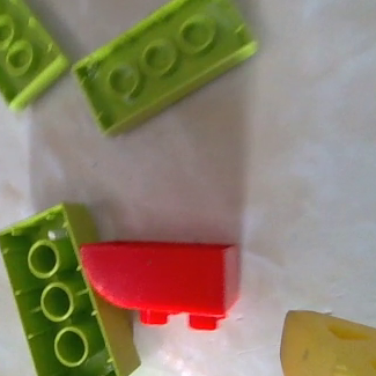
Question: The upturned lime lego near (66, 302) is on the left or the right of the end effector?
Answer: left

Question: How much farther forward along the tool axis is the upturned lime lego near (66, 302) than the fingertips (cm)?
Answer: around 5.9 centimeters

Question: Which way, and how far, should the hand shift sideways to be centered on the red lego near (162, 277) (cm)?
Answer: right 0.8 centimeters

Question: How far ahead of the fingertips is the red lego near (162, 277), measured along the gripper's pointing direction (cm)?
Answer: around 4.1 centimeters

